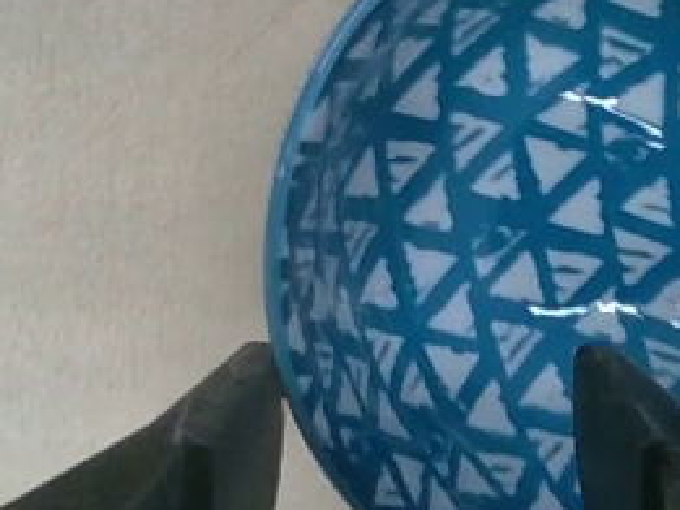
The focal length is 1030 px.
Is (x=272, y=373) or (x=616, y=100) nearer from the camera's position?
(x=272, y=373)

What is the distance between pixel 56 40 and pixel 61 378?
0.062 meters

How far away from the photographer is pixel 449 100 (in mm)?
179

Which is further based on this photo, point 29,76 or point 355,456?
point 29,76

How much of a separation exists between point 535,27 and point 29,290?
0.102m

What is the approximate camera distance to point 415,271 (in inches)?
7.18

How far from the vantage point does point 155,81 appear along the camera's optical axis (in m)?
0.186

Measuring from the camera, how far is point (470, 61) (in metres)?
0.178

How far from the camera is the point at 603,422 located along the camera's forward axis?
0.121 meters

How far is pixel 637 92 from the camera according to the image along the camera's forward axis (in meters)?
0.182

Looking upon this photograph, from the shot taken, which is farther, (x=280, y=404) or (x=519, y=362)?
(x=519, y=362)

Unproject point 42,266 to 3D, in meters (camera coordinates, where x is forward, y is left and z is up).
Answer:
(0.190, 0.053, -0.002)

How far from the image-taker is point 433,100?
179 mm

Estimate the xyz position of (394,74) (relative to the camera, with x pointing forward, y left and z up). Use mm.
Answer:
(172, -9, 30)

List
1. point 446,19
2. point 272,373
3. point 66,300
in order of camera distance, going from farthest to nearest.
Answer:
point 66,300
point 446,19
point 272,373

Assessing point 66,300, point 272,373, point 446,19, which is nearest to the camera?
point 272,373

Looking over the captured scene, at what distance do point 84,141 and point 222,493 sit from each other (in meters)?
0.097

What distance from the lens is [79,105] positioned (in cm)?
18.5

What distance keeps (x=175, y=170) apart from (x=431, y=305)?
0.053 m

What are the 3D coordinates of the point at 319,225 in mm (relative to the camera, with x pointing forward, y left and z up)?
(154, 3, 4)

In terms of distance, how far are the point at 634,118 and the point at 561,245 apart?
0.027 metres

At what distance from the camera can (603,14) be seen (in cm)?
17.5

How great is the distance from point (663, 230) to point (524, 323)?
1.24 inches
